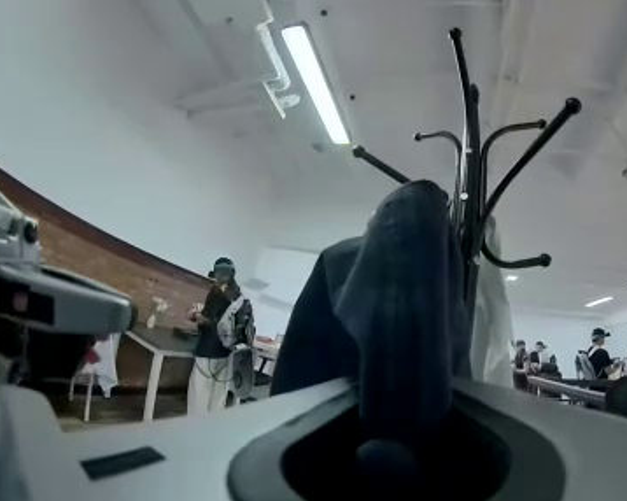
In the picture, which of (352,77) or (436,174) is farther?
(436,174)

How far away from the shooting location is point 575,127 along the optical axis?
1.62 m

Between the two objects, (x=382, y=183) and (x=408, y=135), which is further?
(x=382, y=183)

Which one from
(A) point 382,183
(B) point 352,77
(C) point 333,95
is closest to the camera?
(C) point 333,95

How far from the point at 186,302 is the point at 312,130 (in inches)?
94.20

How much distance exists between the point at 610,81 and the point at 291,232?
4.03 metres

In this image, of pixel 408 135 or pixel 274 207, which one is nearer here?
pixel 408 135

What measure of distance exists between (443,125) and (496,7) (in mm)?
1335

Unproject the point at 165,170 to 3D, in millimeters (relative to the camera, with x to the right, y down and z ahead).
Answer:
(-1542, -783, 2664)

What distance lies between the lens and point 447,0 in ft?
4.25

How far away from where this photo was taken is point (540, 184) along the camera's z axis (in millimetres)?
2472

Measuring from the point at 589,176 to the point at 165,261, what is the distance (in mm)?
4971

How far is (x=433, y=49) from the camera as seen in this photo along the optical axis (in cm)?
172.9

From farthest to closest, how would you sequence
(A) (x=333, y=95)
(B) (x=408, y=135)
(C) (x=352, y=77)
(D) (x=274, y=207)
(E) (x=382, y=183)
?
(D) (x=274, y=207) → (E) (x=382, y=183) → (B) (x=408, y=135) → (C) (x=352, y=77) → (A) (x=333, y=95)

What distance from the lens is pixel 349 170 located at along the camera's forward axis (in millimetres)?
3432

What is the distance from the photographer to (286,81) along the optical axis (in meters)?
1.91

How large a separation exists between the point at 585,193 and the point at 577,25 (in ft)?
7.35

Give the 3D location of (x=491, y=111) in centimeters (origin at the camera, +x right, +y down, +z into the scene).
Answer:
(162.3, -138.2, 195.7)

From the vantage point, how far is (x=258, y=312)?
3.95m

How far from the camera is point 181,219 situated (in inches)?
114.77

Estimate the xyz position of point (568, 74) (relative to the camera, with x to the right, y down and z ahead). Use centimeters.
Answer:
(202.7, -156.3, 128.2)

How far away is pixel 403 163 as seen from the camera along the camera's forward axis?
10.494 ft

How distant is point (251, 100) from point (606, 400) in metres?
3.15
